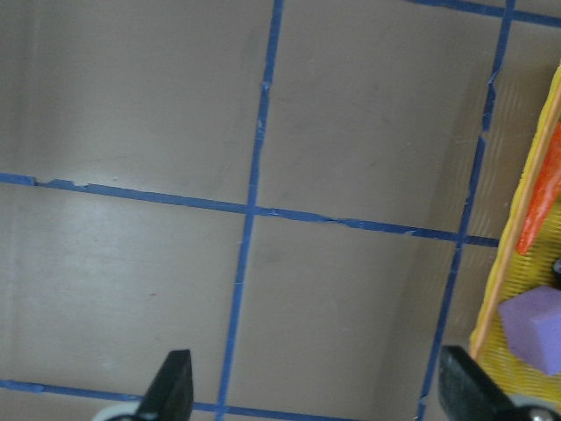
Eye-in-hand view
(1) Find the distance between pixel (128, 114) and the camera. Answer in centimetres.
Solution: That's 42.0 centimetres.
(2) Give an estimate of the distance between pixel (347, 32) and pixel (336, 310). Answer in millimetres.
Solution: It's about 301 millimetres.
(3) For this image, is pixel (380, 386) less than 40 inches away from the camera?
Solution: Yes
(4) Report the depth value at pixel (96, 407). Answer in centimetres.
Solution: I'd estimate 47.2 centimetres.
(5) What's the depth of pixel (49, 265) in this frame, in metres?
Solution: I'd say 0.444 metres.
